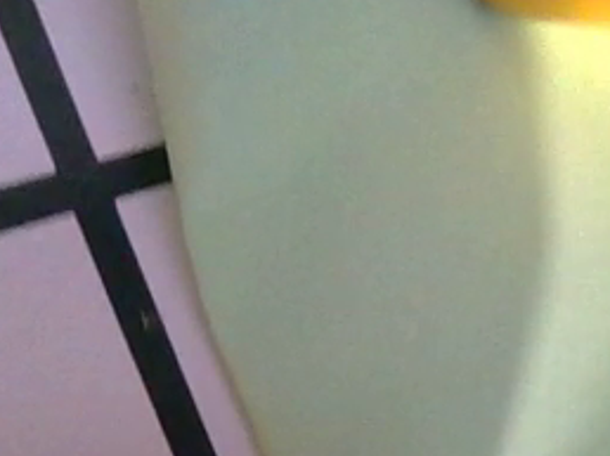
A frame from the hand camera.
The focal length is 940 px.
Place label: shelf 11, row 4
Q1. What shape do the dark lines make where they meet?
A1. A cross

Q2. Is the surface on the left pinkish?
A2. Yes, it is.

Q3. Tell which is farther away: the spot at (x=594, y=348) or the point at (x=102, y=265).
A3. spot at (x=594, y=348)

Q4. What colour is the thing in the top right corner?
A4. It is orange.

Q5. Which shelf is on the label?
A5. Shelf 11

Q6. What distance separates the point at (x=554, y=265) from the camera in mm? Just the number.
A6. 114

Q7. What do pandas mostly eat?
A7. Bamboo

